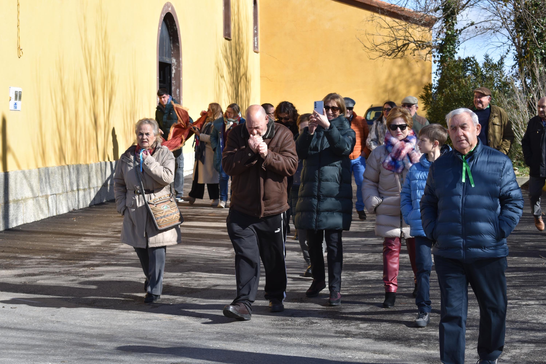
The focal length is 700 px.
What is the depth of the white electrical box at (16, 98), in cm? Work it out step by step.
Edges: (15, 87), (15, 110)
Actual span ≈ 35.2 cm
Span in pixels = 110 − 87 = 23 px
Distance from the camera = focal length × actual span ÷ span in pixels = 700 × 35.2 ÷ 23 = 1071.3 cm
